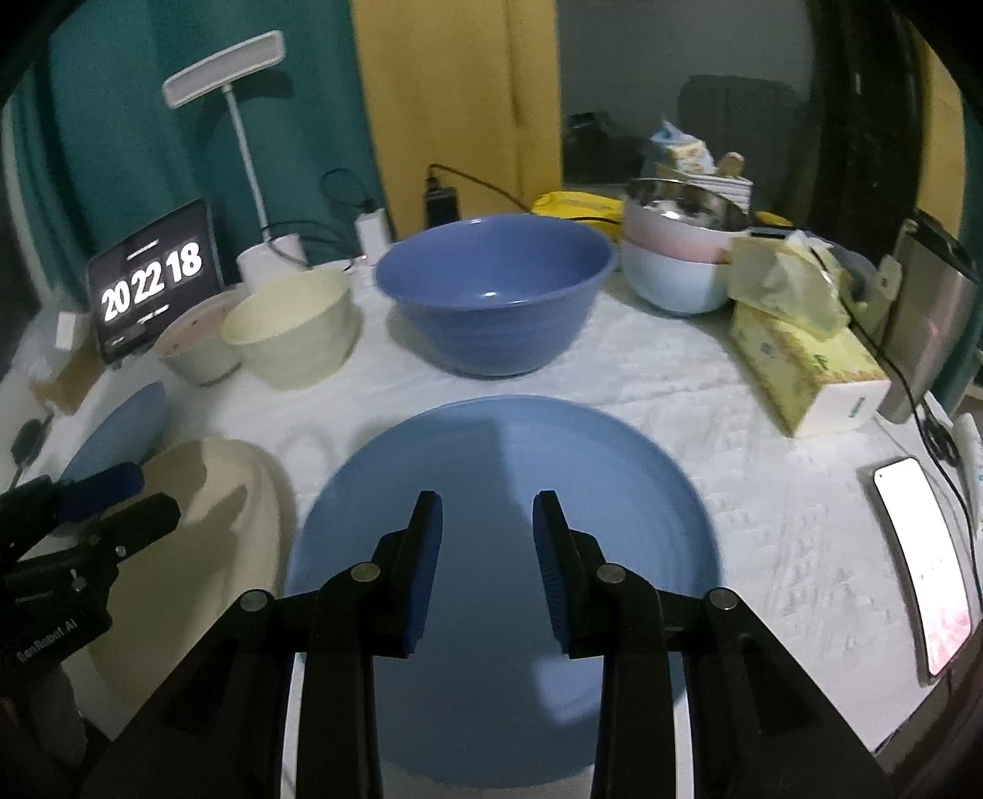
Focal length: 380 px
**Question:** i wonder if the blue bowl near <527, 303> is wider than 6 centimetres
**Answer:** yes

**Question:** Estimate depth: the blue plate near <486, 705>. Report lengths in cm. Use a full sentence.
**Answer:** The camera depth at the blue plate near <486, 705> is 11.9 centimetres.

